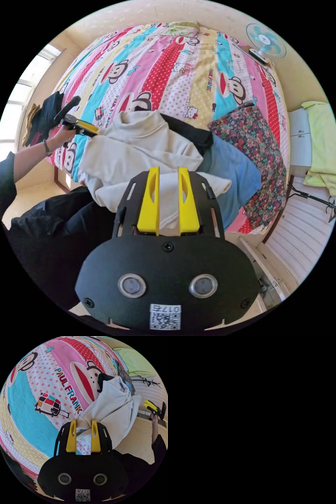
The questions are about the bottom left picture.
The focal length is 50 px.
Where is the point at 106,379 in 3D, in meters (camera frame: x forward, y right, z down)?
(0.138, 0.083, -0.162)

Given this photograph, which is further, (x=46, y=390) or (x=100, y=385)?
(x=100, y=385)

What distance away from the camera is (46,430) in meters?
0.114

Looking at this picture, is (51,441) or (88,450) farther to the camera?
(88,450)

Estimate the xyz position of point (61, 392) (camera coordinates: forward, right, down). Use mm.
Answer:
(114, -66, -82)

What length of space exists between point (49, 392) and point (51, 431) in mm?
108

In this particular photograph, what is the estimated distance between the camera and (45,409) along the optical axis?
103 millimetres

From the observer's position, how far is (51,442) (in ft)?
0.406

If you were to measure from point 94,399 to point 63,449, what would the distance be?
0.571ft

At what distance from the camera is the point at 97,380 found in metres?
0.151

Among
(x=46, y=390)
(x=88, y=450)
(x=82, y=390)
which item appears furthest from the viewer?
(x=88, y=450)

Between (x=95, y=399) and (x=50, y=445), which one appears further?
(x=95, y=399)

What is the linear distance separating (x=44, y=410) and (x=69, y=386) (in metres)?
0.098

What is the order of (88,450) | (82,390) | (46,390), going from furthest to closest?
(88,450) → (82,390) → (46,390)

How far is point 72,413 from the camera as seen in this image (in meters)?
0.147

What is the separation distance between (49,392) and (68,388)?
55 millimetres

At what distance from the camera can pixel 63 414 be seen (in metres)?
0.135

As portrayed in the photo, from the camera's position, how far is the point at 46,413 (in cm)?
10.5

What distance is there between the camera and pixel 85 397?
0.153 meters

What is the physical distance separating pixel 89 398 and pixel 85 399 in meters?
0.016

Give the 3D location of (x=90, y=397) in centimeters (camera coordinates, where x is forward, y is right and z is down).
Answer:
(16.0, 1.8, -8.3)

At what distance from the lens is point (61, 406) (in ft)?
0.413

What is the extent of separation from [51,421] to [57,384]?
104 mm
